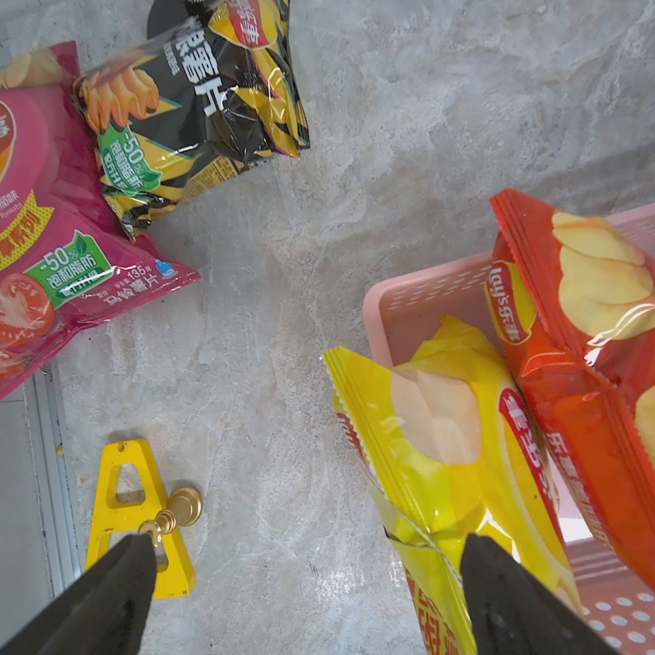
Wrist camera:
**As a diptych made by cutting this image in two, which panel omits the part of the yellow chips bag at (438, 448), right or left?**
left

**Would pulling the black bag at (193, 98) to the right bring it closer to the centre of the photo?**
yes

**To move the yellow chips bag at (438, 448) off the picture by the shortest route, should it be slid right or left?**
right

